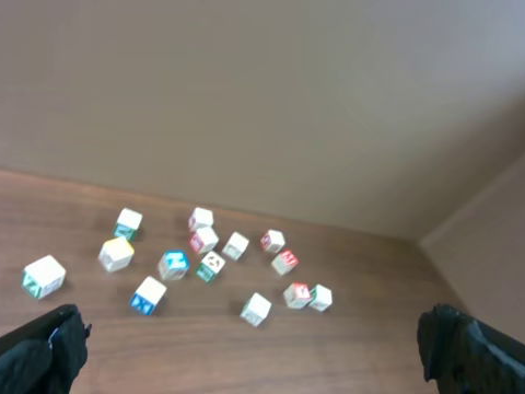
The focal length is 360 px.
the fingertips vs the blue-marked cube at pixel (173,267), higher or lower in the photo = lower
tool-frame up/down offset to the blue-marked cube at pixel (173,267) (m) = down: 0.236
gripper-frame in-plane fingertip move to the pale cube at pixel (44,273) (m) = left: 0.241; down: 0.180
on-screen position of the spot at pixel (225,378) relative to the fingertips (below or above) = below
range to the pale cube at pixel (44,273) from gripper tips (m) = 0.390
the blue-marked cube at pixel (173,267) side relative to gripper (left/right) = left
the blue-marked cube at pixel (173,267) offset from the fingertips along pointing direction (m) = 0.335
